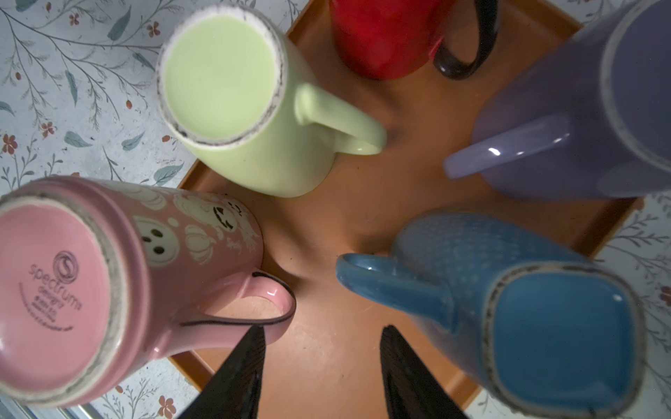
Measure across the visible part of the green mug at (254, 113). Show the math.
True size ≈ 6.1 cm
Endpoints: (207, 165), (304, 61)
Size in the image = sqrt((304 - 207)^2 + (165 - 61)^2) = 142 px
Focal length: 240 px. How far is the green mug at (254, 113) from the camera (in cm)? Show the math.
Depth = focal length * true size / size in the image = 240 * 6.1 / 142 = 10.3 cm
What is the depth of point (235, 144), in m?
0.09
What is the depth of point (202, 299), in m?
0.12
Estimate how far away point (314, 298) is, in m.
0.19
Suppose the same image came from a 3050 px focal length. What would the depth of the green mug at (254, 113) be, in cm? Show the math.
Depth = focal length * true size / size in the image = 3050 * 6.1 / 142 = 131.0 cm
